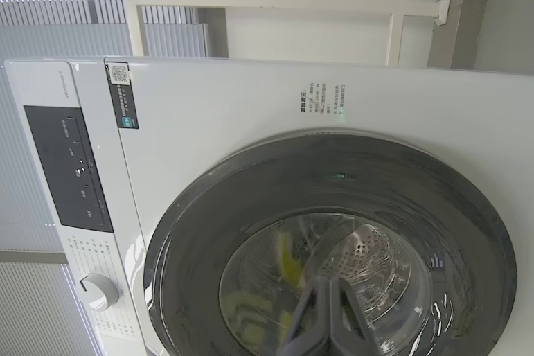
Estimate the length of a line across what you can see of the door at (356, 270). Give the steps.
Real span ≈ 42.7 cm
Edges: (146, 269), (517, 271)
Span in the image = √((517 - 146)² + (271 - 269)²) = 371 px
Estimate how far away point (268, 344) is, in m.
0.53
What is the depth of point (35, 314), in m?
1.89
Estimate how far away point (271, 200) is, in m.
0.36
